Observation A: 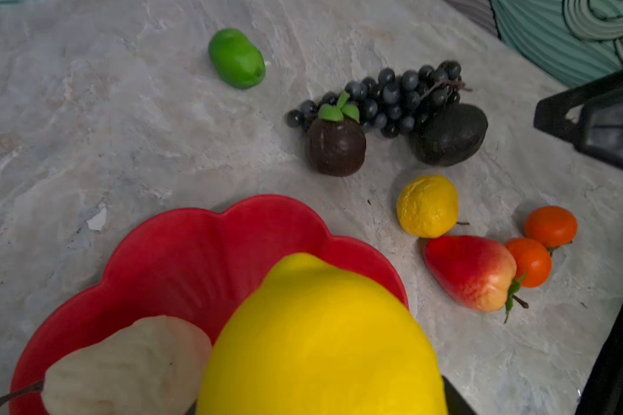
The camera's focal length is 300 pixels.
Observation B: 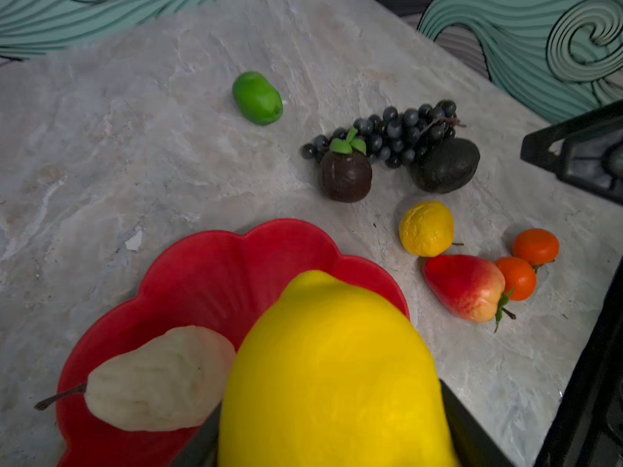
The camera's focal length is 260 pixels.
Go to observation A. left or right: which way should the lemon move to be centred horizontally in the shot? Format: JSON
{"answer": "left"}

